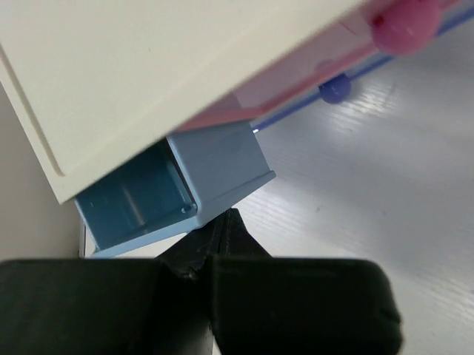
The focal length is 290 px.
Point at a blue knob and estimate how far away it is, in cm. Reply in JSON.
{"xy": [335, 90], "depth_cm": 17.8}
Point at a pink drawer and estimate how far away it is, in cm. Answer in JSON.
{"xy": [390, 18], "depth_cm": 8.9}
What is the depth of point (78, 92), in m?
0.118
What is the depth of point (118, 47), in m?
0.103
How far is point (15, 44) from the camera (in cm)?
13.0
